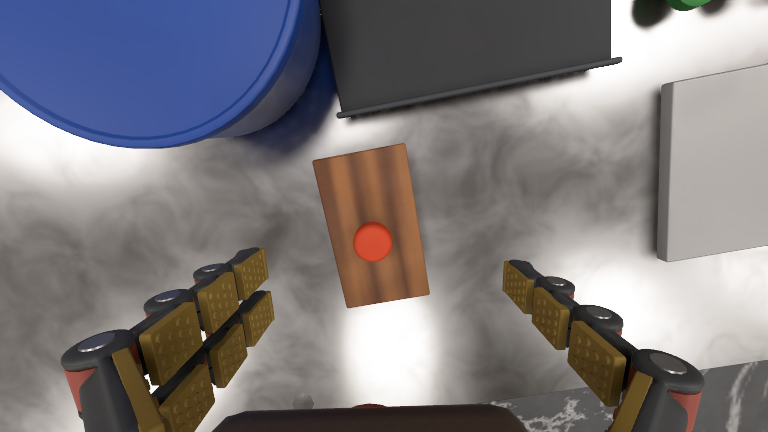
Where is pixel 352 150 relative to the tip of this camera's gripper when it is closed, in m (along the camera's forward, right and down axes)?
(0.093, -0.029, -0.095)

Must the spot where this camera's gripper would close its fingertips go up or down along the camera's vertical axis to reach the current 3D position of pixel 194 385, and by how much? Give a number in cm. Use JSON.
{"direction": "down", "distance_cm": 2.4}

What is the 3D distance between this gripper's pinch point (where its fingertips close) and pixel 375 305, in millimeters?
139

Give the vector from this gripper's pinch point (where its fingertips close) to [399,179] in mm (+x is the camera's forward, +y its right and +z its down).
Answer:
(61, 11, -65)

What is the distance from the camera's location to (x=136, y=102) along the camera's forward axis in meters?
0.166

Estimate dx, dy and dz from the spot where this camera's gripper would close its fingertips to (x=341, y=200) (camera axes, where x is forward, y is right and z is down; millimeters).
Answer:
(64, -35, -48)

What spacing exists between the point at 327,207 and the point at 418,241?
0.259 feet

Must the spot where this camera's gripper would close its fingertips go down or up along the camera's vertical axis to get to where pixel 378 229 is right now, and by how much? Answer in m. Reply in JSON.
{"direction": "up", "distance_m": 0.027}

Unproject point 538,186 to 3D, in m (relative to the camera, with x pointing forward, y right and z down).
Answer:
(0.265, 0.142, -0.027)

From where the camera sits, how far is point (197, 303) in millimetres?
113

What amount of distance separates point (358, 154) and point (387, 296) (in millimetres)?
122

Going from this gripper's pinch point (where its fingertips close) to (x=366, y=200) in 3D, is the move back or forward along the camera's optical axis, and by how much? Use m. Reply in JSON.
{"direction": "forward", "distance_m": 0.064}

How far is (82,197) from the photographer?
268 millimetres

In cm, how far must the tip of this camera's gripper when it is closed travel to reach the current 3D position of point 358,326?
15.6

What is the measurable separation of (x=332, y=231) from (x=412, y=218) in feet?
0.217

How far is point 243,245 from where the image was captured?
0.912 ft

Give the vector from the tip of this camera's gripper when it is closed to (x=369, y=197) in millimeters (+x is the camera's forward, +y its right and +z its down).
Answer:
(64, -13, -51)

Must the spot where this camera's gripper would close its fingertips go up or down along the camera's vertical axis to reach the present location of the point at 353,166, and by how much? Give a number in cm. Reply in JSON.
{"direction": "up", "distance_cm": 7.5}

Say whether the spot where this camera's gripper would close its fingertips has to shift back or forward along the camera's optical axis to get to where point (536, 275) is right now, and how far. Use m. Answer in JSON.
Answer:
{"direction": "back", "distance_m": 0.026}

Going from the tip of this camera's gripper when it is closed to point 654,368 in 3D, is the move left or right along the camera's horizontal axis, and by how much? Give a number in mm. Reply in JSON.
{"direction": "right", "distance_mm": 74}
